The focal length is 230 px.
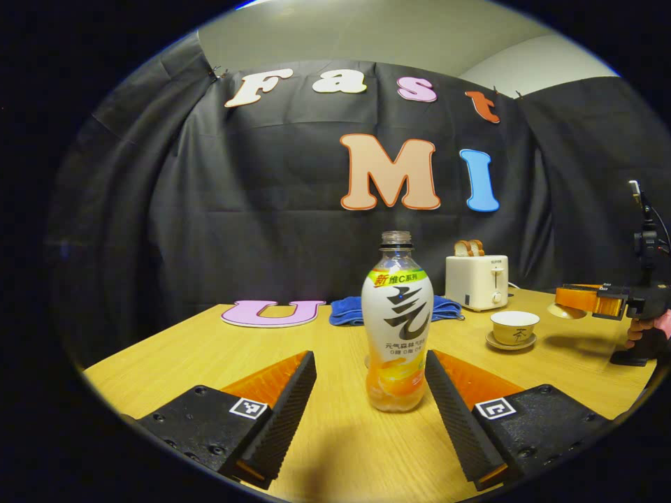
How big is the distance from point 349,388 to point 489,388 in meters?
0.214

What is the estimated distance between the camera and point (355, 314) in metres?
0.553

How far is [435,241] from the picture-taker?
0.774 m

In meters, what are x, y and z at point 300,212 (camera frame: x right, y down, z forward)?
(-0.125, -0.155, 0.778)

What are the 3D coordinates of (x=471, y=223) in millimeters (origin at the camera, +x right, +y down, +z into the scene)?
(538, -134, 770)

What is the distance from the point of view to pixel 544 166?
0.727 metres

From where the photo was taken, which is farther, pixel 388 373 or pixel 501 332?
pixel 501 332

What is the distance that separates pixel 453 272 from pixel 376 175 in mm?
475

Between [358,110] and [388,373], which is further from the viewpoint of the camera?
[358,110]

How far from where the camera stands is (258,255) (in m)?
0.790

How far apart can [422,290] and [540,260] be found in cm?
109.2

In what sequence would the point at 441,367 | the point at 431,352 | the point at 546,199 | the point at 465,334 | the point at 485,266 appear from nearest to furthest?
the point at 441,367 → the point at 431,352 → the point at 465,334 → the point at 485,266 → the point at 546,199

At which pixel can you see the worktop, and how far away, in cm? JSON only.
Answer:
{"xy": [205, 356], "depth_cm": 32.2}

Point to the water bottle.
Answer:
(397,328)

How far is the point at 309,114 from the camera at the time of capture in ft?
2.496

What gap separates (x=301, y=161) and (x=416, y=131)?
0.482 m

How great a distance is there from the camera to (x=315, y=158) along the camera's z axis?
763mm

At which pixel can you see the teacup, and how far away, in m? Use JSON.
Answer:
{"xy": [515, 327], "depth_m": 0.247}

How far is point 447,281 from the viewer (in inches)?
28.16

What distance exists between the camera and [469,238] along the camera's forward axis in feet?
2.532
